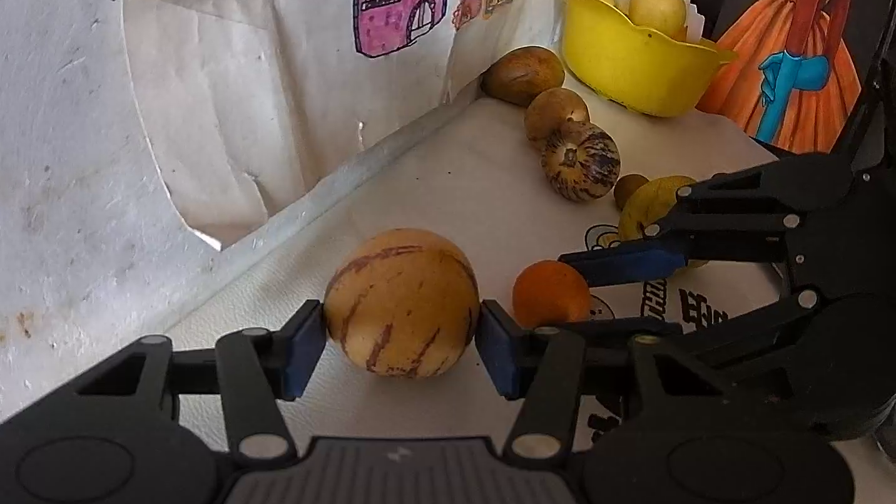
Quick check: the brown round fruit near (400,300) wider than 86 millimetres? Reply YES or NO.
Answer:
NO
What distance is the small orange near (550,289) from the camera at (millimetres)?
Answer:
176 millimetres
